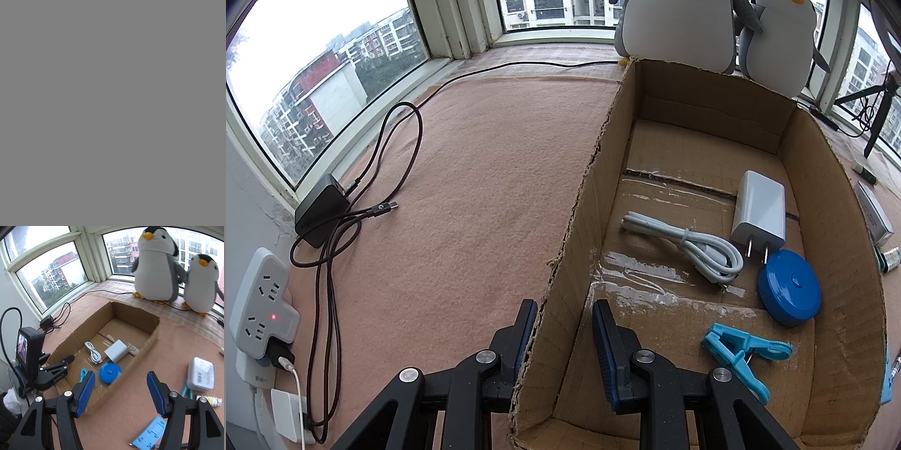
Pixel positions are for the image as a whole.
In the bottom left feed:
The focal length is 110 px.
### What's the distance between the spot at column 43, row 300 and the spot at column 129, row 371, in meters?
0.567 m.

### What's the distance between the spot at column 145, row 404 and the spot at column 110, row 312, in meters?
0.271 m.

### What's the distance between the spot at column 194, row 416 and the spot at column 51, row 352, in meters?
0.408 m.

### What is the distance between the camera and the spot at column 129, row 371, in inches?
8.2 in.

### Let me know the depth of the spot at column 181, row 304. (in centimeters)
32.5 cm.

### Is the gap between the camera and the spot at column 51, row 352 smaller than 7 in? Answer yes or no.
No.

